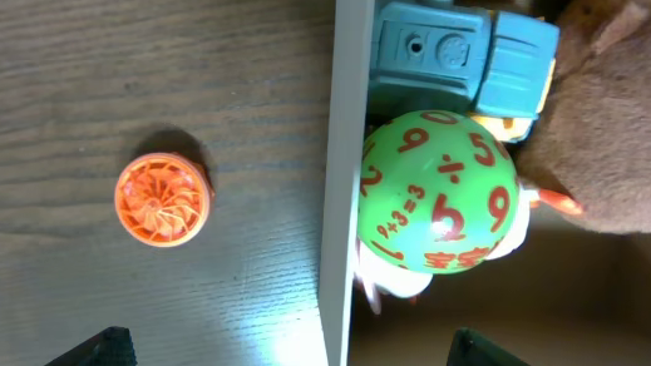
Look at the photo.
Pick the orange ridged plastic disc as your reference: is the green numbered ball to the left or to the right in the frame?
right
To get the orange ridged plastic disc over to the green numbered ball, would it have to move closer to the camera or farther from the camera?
closer
